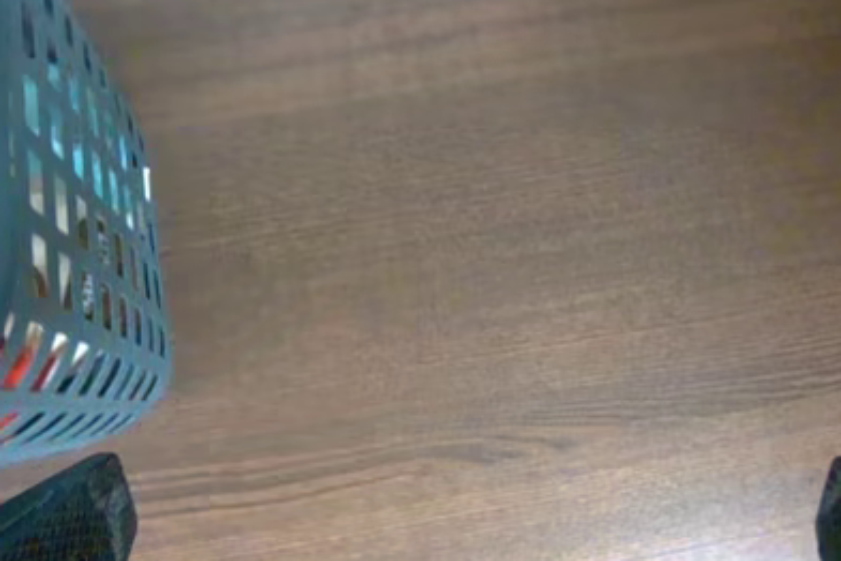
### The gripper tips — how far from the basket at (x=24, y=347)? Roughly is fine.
Close to 9 inches.

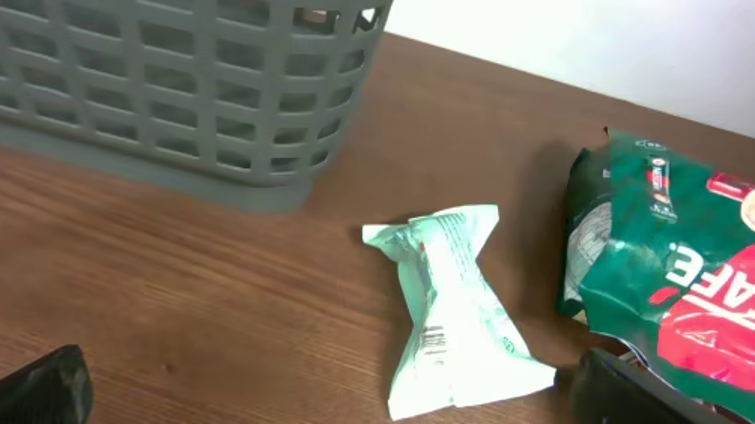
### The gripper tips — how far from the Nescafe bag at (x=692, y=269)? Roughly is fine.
Close to 10 inches.

